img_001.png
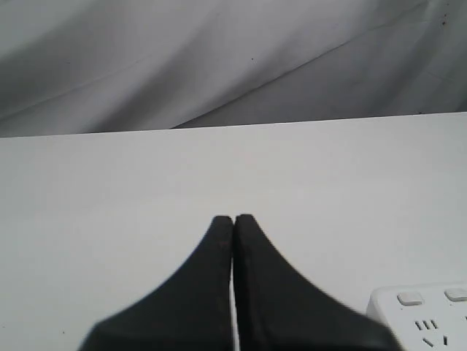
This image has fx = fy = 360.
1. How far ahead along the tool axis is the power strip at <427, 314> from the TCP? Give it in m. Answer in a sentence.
Along the tool axis, the power strip at <427, 314> sits beyond the tool tip by 0.122 meters.
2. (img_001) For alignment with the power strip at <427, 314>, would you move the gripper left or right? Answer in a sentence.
Measured against the claw, the power strip at <427, 314> lies right.
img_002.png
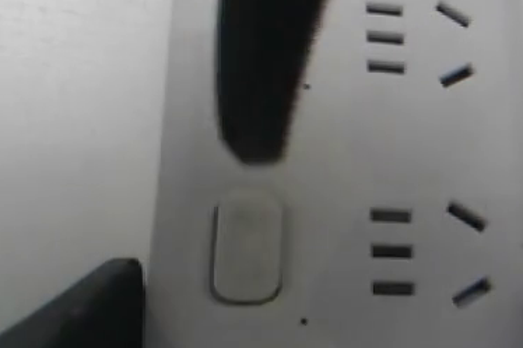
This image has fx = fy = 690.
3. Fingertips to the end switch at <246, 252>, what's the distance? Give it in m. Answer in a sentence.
From the fingertips, the distance to the end switch at <246, 252> comes to 0.024 meters.
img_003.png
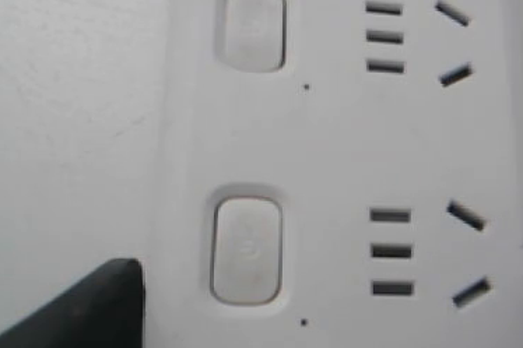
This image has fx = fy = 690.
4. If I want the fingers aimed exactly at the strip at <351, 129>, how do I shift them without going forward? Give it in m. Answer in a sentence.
Getting the TCP in line with the strip at <351, 129> takes 0.001 meters to the left and 0.032 meters up.
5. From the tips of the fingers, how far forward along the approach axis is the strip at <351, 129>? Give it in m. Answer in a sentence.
To be level with the strip at <351, 129>, the gripper must still advance 0.016 meters.
